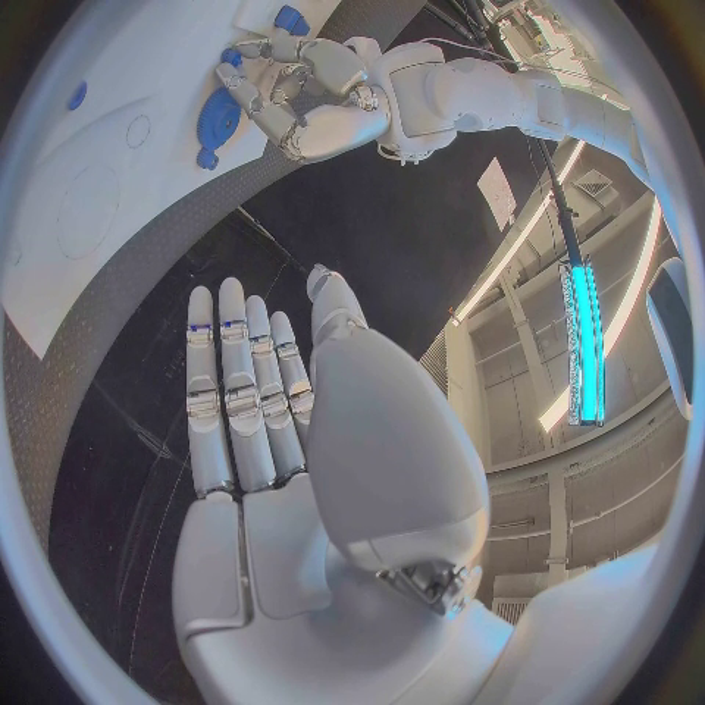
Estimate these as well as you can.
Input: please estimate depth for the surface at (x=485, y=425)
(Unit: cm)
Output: It's about 256 centimetres away.
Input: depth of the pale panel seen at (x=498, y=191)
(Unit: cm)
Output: 79 centimetres from the camera.
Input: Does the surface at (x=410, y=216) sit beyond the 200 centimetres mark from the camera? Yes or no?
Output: No
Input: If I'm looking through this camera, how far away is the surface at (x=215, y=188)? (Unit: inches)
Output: Somewhere near 9 inches.
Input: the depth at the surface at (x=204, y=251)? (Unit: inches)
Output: I'd estimate 27 inches.
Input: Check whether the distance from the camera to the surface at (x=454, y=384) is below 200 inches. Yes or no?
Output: Yes
